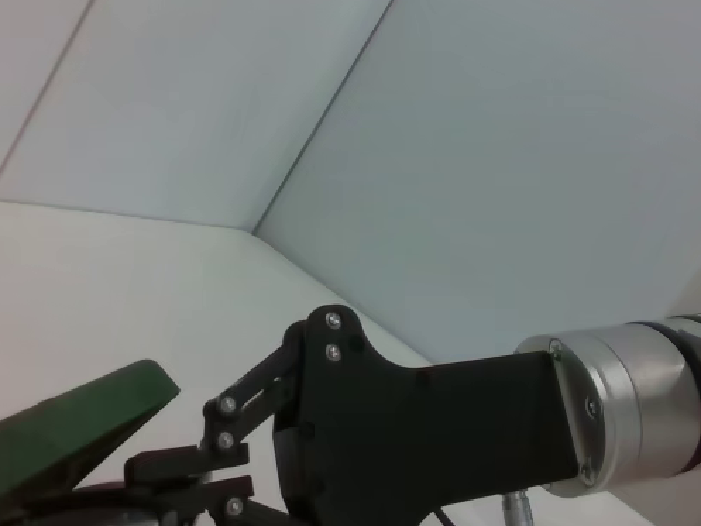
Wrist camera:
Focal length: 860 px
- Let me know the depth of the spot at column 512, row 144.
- approximately 81.0 cm
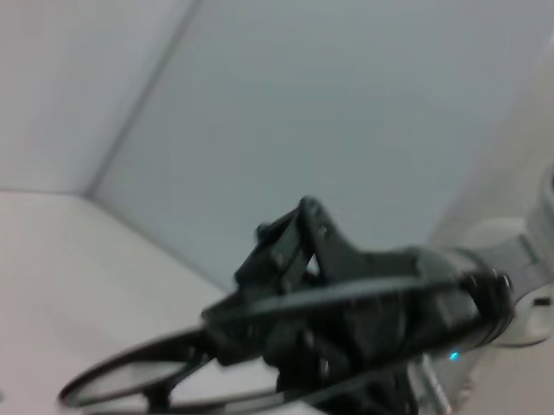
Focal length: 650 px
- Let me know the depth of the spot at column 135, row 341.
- approximately 52.6 cm
